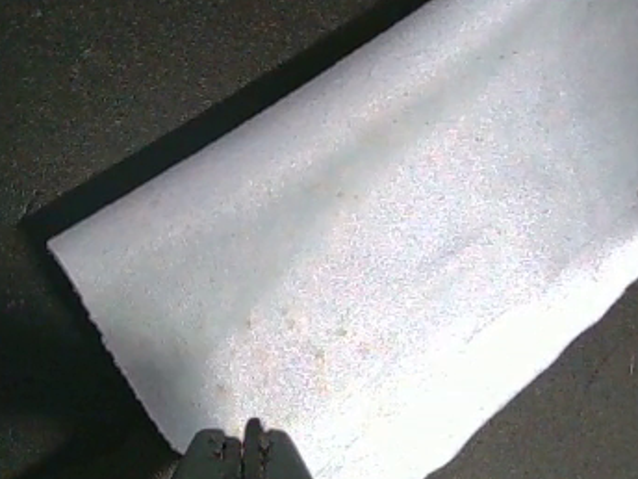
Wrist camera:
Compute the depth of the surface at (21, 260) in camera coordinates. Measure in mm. That's 87 mm.
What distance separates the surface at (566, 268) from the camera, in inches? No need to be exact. The depth is 5 in.
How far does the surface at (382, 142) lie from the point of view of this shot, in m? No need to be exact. About 0.11 m.
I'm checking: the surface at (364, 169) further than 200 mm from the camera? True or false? false
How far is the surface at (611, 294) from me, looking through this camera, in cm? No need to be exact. Looks like 15 cm.
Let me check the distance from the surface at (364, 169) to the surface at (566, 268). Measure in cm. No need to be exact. 5 cm or so.
